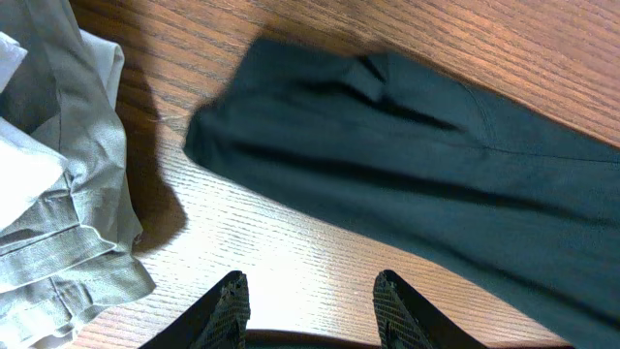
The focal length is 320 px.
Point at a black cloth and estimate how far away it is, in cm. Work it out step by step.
Pixel: (384, 146)
Edge pixels: (398, 246), (474, 87)
Span in the image = √((474 - 398)² + (246 - 87)²) = 176 px
Real span ≈ 12.9 cm
Distance = focal length · real span / span in the image = 320 · 12.9 / 176 = 23.5 cm
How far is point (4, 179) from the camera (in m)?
0.110
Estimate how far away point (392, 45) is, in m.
0.206
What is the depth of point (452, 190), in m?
0.239
